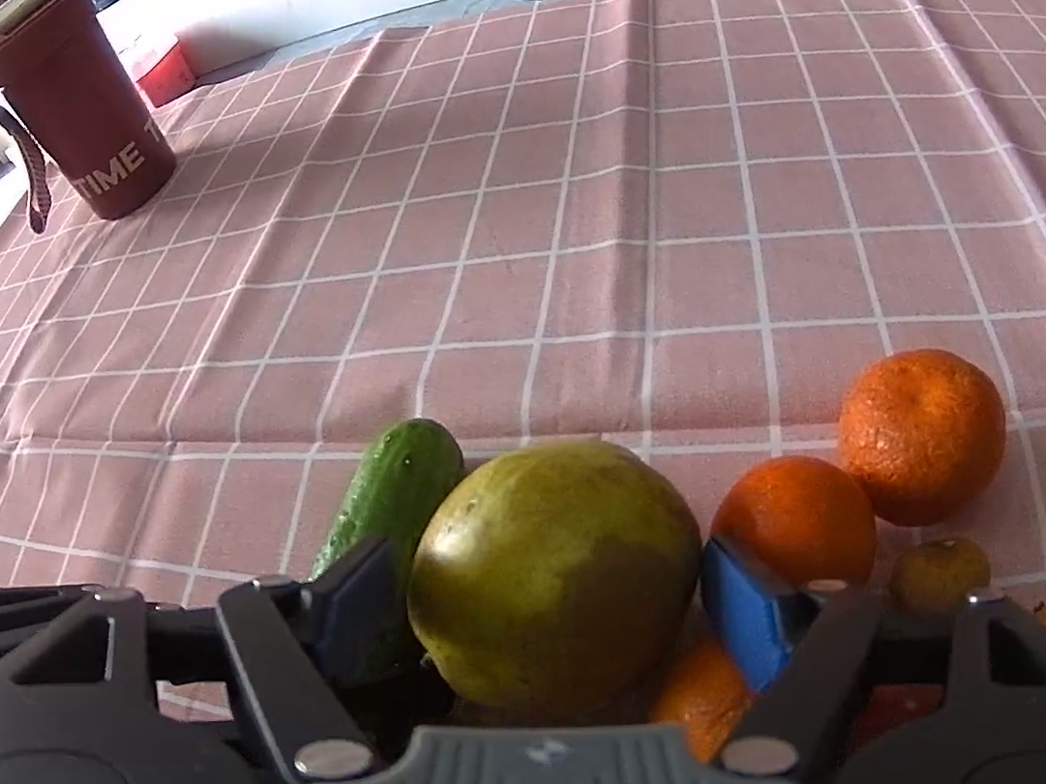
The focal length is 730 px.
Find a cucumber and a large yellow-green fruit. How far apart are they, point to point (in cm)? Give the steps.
Cucumber: pixel (412, 466), depth: about 16.7 cm
Large yellow-green fruit: pixel (552, 583), depth: about 11.6 cm
Offset across the image: about 3.5 cm
Depth offset = 16.7 - 11.6 = 5.1 cm
Distance = sqrt(offset across the image^2 + depth offset^2) = sqrt(3.5^2 + 5.1^2) = 6.2 cm
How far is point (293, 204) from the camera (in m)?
0.344
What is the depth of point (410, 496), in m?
0.163
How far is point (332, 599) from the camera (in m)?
0.098
